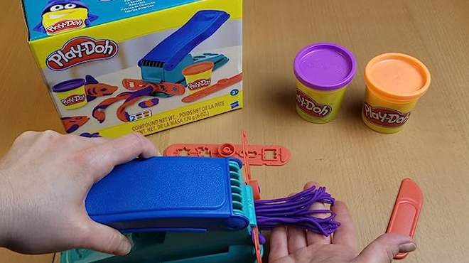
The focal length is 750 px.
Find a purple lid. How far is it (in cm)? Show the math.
Location: (325, 66)
Edges: (294, 65), (356, 67)
Size in pixels = √((356 - 294)² + (67 - 65)²) = 62 px
Physical size ≈ 6.4 cm
Depth = focal length × physical size / size in pixels = 750 × 6.4 / 62 = 77.4 cm
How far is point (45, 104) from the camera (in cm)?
81.9
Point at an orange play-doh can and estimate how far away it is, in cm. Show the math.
Location: (393, 91)
Edges: (376, 131), (408, 55)
Size in pixels = √((408 - 376)² + (131 - 55)²) = 82 px
Physical size ≈ 8.4 cm
Depth = focal length × physical size / size in pixels = 750 × 8.4 / 82 = 76.8 cm
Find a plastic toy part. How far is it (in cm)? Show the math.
Location: (165, 181)
Edges: (86, 200), (238, 194)
Size in pixels = √((238 - 86)² + (200 - 194)²) = 152 px
Physical size ≈ 12.9 cm
Depth = focal length × physical size / size in pixels = 750 × 12.9 / 152 = 63.7 cm
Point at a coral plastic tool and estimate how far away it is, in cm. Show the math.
Location: (234, 152)
Edges: (166, 149), (288, 156)
Size in pixels = √((288 - 166)² + (156 - 149)²) = 122 px
Physical size ≈ 12.8 cm
Depth = focal length × physical size / size in pixels = 750 × 12.8 / 122 = 78.7 cm
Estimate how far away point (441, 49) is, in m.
0.861
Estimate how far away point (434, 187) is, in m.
0.751
